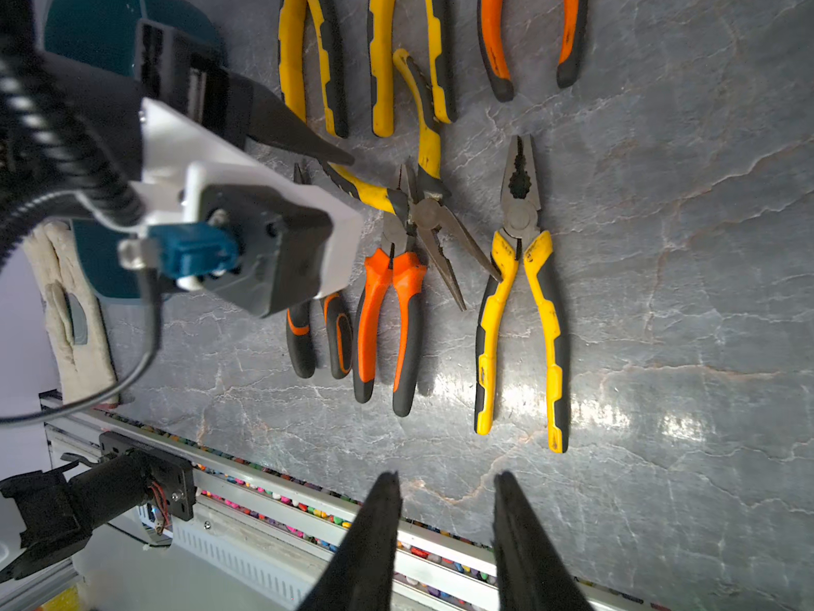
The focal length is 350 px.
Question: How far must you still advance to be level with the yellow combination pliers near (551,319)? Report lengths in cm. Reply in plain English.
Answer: Roughly 11.5 cm.

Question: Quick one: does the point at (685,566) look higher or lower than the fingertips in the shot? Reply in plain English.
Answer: The point at (685,566) is lower in the shot.

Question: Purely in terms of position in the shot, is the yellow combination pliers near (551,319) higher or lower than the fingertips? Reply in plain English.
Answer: The yellow combination pliers near (551,319) is higher in the shot.

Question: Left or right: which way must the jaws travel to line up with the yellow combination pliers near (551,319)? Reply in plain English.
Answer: I'd say right.

